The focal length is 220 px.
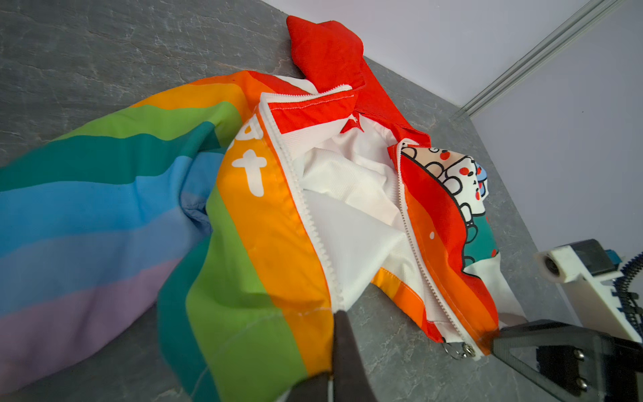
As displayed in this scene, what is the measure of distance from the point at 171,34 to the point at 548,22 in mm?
806

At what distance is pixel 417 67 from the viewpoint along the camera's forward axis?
592 millimetres

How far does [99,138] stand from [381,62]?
572 mm

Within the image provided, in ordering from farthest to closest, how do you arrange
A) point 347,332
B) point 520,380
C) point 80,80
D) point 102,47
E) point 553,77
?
1. point 553,77
2. point 520,380
3. point 102,47
4. point 80,80
5. point 347,332

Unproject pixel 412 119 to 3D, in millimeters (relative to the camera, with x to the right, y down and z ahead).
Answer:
(187, -159, 487)

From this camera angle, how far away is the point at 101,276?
143mm

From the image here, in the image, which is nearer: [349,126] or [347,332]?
[347,332]

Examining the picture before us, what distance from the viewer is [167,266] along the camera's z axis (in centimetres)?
15.8

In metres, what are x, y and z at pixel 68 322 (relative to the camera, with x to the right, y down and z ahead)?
(-0.154, 0.069, 0.135)

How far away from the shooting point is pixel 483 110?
0.702 m

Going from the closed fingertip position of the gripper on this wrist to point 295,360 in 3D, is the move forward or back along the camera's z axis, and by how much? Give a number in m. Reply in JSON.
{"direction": "back", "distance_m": 0.024}

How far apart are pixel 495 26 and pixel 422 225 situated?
1.878ft

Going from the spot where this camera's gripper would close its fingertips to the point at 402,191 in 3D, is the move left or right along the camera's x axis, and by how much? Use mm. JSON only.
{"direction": "right", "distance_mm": 95}

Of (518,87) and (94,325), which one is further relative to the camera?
(518,87)

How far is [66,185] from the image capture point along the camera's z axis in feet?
0.475

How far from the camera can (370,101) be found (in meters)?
0.392

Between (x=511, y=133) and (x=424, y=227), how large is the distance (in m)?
0.587

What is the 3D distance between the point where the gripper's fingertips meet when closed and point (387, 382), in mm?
177

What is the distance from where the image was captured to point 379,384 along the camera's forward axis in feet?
0.692

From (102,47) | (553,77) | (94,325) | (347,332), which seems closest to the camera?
(347,332)

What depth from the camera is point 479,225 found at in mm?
257

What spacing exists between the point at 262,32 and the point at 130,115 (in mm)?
257

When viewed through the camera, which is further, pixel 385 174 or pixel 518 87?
pixel 518 87

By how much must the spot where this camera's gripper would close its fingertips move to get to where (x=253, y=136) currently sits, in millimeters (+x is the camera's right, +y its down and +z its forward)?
(-38, -82, 28)

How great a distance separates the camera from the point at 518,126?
0.623 m

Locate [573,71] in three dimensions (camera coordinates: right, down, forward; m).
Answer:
(0.604, -0.288, 0.545)

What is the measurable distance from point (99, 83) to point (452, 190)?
0.363m
